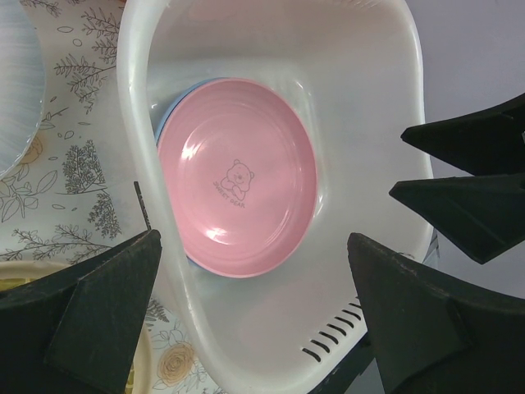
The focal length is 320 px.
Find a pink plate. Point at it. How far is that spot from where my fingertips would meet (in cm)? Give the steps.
Where the fingertips would meet: at (253, 238), depth ≈ 14.9 cm
Pink plate: at (235, 152), depth ≈ 34.0 cm
Forward = object depth - fingertip depth = 34.0 - 14.9 = 19.1 cm
Right of the fingertips ≈ -2.0 cm
Down from the fingertips ≈ -6.8 cm
Straight-line distance = √(forward² + right² + down²) = √(19.1² + (-2.0)² + (-6.8)²) = 20.4 cm
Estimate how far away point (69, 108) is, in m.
0.25
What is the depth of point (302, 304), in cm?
31.8
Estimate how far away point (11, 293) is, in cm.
7.6
